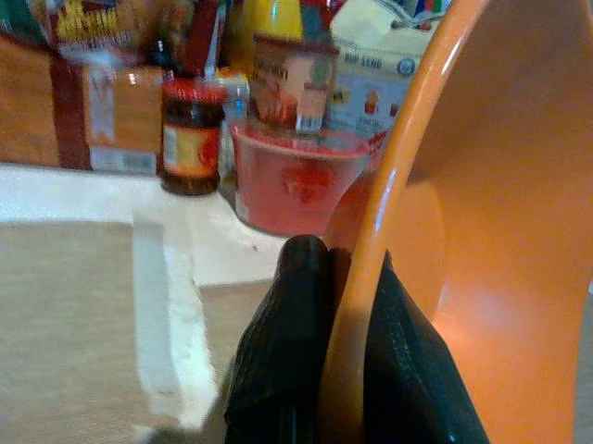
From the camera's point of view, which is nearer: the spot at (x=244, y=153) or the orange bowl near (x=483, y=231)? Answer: orange bowl near (x=483, y=231)
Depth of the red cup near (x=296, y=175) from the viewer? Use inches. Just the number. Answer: 11.8
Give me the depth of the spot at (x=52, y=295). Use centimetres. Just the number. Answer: 22.2
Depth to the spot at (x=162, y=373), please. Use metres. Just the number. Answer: 0.186
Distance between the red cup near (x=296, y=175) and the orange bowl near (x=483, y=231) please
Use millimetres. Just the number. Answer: 162
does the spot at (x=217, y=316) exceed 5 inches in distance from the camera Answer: Yes.
